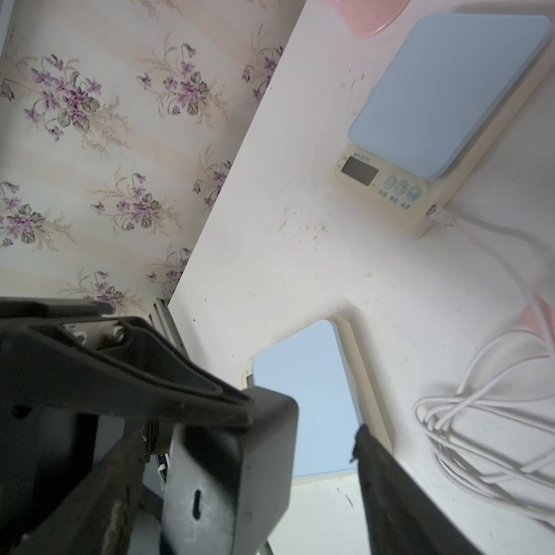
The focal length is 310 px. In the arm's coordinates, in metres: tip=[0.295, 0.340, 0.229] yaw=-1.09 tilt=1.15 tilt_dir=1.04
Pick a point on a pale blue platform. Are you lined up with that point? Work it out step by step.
Pale blue platform: pixel (464, 56)
Where the gripper would land, going straight down: (245, 453)
Offset right in the picture: about 0.070 m
Offset up in the picture: about 0.278 m
Picture right, in the arm's axes = (cos(yaw), sin(yaw)) = (cos(-1.09), sin(-1.09)) = (0.462, -0.887)
Picture up, in the arm's axes = (-sin(yaw), cos(yaw)) = (0.887, 0.462)
Move = offset right * picture right + offset up * picture up = 0.070 * (0.462, -0.887) + 0.278 * (0.887, 0.462) = (0.279, 0.066) m
Goal = tip + move = (0.295, 0.340) + (0.279, 0.066) = (0.574, 0.406) m
Distance to move = sqrt(0.279^2 + 0.066^2) = 0.287 m
Lined up (within 0.02 m)? 0.287 >= 0.02, so no
